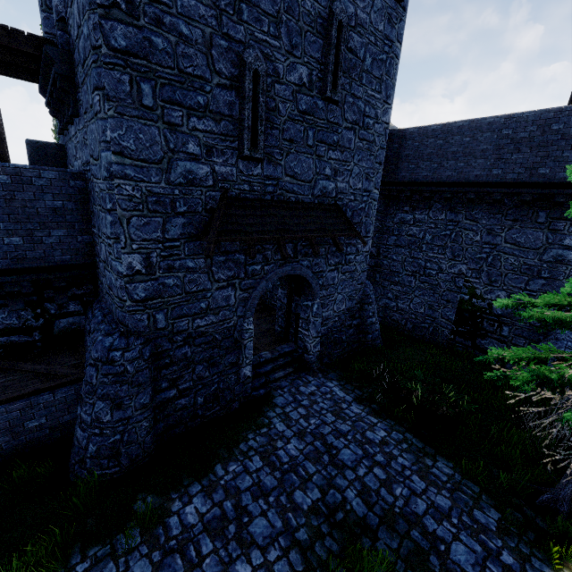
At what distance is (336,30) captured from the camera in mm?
8180

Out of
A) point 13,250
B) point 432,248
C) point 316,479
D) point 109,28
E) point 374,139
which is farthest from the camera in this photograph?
point 432,248

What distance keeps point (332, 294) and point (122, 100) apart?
28.9 feet

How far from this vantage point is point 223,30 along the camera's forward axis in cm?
639

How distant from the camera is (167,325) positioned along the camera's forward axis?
7.37 meters

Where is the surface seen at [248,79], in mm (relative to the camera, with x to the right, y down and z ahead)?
(-916, -4991, 6898)

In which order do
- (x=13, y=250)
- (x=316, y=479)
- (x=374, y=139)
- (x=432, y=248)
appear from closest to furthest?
(x=316, y=479), (x=13, y=250), (x=374, y=139), (x=432, y=248)

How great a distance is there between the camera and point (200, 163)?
6824mm

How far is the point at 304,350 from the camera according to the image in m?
11.7

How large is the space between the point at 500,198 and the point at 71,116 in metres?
15.3

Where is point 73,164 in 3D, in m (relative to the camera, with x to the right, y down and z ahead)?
(-7.04, -4.02, 9.48)

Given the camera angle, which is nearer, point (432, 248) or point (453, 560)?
point (453, 560)

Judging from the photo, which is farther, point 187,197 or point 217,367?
point 217,367

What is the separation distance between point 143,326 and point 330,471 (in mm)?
5818

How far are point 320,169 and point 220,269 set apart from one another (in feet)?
15.4

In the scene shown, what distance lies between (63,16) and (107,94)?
366 centimetres

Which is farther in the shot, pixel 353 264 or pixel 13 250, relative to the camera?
pixel 353 264

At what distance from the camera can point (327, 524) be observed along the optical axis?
6043 mm

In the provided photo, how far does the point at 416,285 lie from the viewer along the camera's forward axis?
15633 millimetres

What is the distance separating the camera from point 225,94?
6781mm

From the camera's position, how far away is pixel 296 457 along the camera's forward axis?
739 centimetres

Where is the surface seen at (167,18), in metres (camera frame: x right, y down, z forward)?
(-2.35, -5.30, 5.67)

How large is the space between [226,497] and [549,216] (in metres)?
14.5
